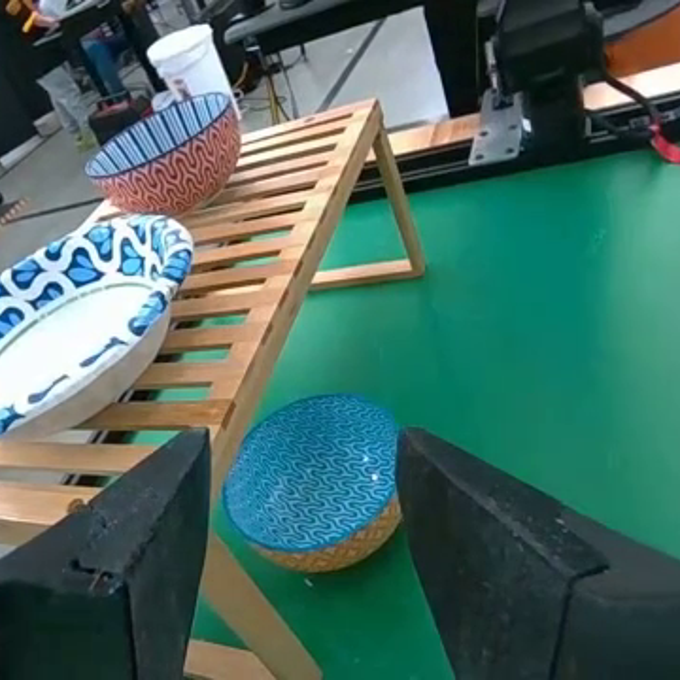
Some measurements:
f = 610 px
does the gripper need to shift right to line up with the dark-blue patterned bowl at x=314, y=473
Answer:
yes
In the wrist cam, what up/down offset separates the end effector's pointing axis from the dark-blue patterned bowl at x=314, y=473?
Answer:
Seen from the wrist camera, the dark-blue patterned bowl at x=314, y=473 sits off the gripper axis vertically, at 0.170 meters down.
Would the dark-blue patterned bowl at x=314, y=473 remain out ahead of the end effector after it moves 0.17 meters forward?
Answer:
yes
